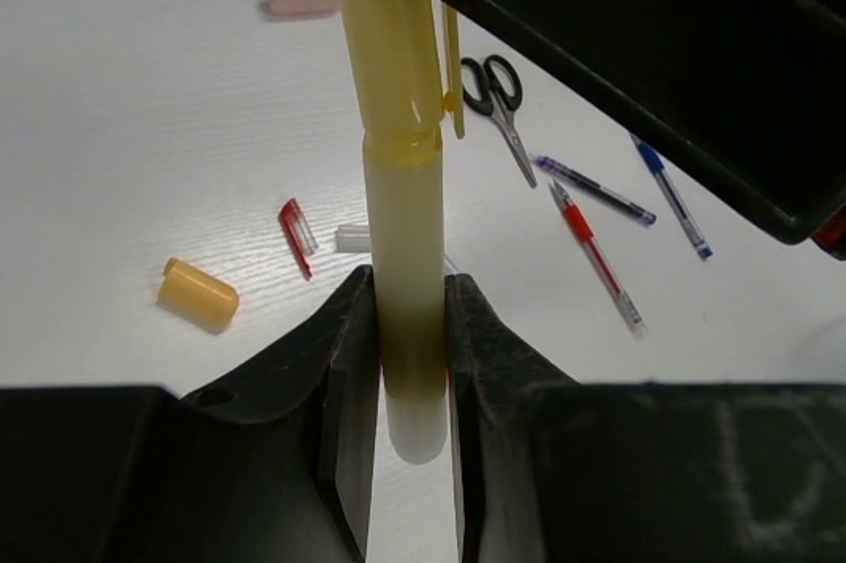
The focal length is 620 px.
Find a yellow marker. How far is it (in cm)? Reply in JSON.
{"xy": [388, 11], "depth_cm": 9.0}
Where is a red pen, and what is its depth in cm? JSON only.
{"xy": [577, 222], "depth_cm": 47.0}
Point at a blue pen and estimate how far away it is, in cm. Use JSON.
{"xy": [699, 245], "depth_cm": 52.2}
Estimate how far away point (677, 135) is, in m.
0.078
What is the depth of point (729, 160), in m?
0.077
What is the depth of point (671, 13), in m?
0.074
